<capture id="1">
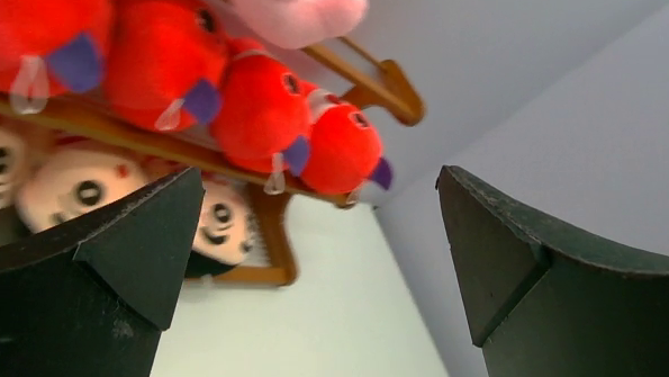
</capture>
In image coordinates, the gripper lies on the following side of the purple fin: right.
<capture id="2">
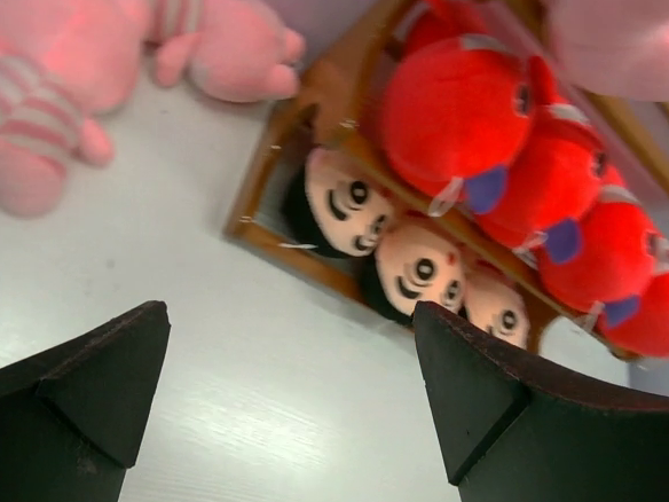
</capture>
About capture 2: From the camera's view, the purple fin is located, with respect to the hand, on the right.
